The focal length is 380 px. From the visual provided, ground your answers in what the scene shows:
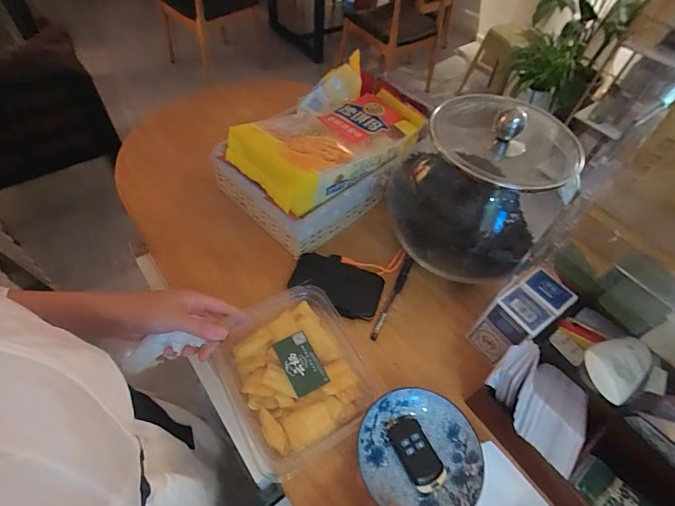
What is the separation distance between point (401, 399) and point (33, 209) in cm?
174.2

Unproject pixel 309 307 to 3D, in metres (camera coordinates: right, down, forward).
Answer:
(-0.035, 0.069, 0.471)

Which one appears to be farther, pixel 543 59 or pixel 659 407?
pixel 543 59

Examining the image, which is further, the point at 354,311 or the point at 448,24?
the point at 448,24

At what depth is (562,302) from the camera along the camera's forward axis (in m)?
0.426

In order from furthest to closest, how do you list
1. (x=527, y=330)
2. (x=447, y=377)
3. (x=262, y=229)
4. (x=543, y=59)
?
1. (x=543, y=59)
2. (x=262, y=229)
3. (x=447, y=377)
4. (x=527, y=330)

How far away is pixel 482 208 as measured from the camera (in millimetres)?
452

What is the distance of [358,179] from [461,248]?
17.6cm

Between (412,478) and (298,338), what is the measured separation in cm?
18.3

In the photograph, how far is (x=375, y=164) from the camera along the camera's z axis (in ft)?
1.812

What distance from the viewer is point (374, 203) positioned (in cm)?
61.4

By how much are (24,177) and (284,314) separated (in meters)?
1.564

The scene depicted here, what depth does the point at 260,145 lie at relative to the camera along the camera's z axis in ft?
1.678

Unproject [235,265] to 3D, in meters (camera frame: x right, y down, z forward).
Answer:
(-0.146, 0.019, 0.542)

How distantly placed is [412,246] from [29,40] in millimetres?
1576

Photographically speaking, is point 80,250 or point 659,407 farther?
point 80,250

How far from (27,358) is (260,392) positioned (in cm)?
23.2

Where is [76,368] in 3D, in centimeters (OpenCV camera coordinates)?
(-16.4, 7.2, 23.7)

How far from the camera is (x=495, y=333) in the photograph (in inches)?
17.71

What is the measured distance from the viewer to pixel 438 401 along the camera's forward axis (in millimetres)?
395

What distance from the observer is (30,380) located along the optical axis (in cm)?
20.5

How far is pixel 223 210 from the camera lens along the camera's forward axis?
60.1cm

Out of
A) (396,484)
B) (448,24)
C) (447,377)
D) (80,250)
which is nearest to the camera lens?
(396,484)
